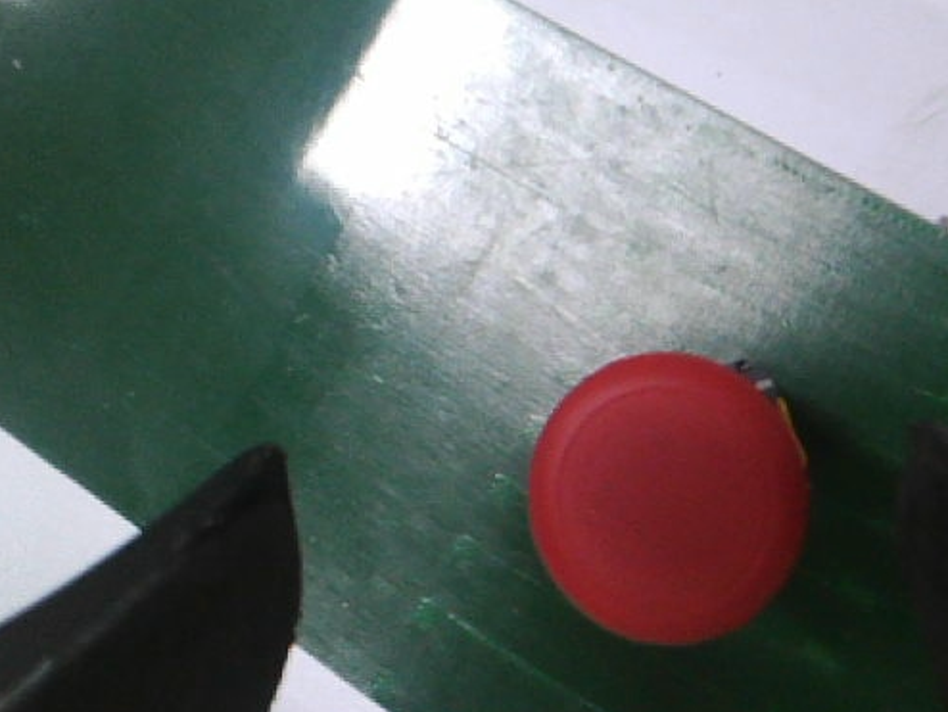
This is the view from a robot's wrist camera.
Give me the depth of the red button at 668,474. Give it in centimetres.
13.1 centimetres
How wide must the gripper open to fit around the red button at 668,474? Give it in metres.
0.039 metres
